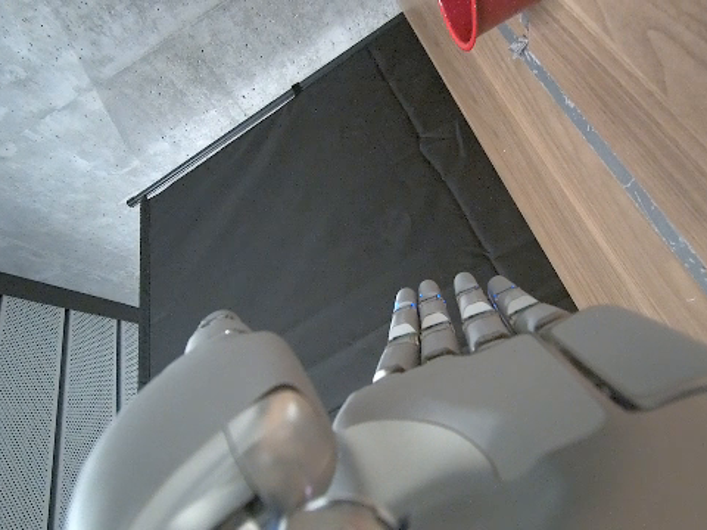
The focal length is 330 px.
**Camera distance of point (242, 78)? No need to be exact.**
0.95 metres.

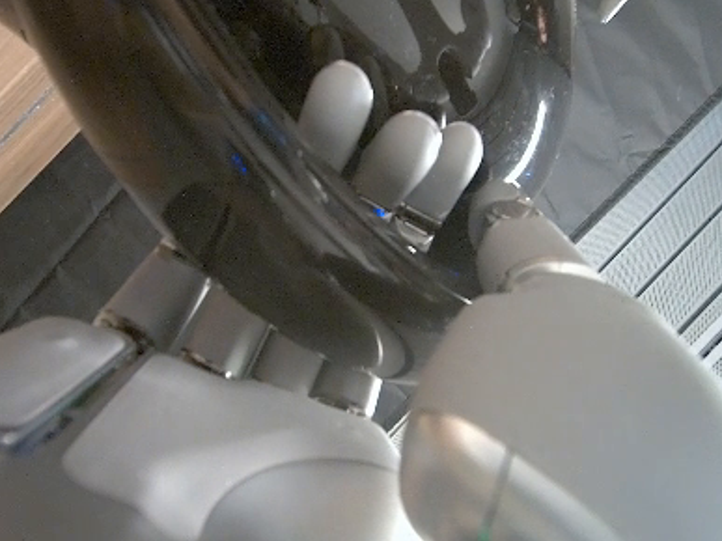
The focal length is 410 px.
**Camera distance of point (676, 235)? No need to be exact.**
1.72 metres.

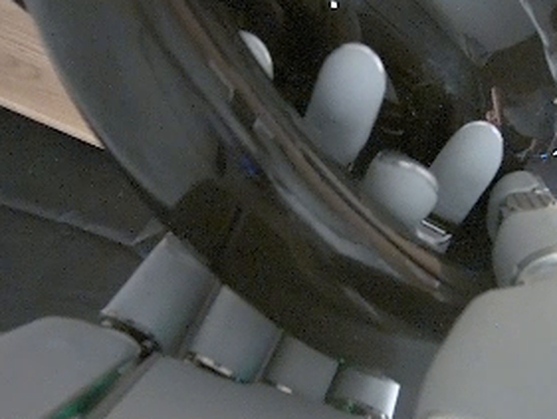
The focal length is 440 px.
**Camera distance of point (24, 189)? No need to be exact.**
0.60 metres.

